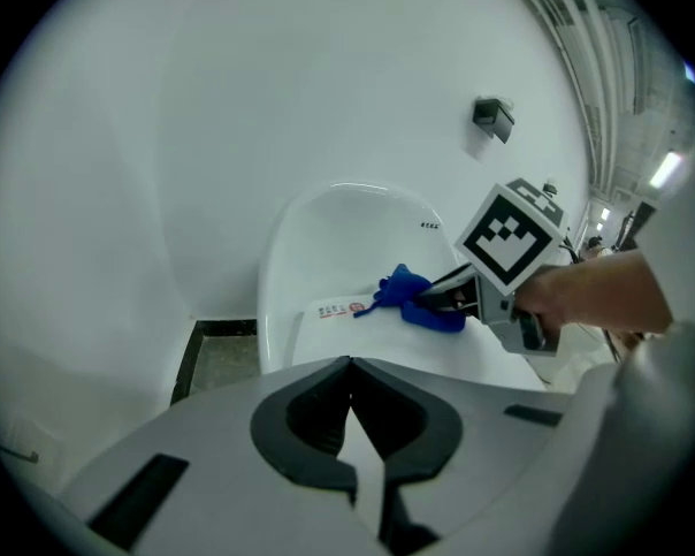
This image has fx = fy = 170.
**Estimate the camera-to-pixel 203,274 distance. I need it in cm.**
48.8 cm

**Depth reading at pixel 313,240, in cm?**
23.8 cm

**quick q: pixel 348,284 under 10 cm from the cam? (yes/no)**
no

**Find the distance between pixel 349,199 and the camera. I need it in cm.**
25.3 cm

